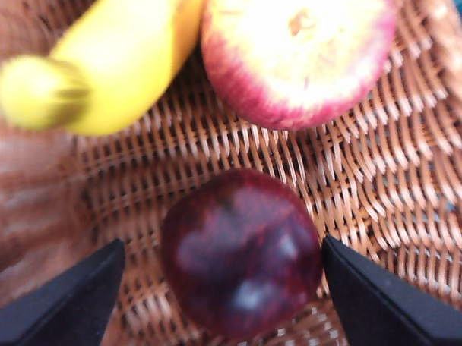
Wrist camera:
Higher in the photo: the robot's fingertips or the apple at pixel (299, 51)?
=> The apple at pixel (299, 51) is higher in the photo.
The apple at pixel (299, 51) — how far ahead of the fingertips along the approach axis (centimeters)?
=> Around 1.5 centimeters forward.
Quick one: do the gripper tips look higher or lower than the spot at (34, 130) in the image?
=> The gripper tips are lower in the image.
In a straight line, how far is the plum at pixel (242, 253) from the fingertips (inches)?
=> About 0.7 inches straight-line.
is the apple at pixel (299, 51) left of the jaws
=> no
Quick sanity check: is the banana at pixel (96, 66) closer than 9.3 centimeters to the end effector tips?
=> yes
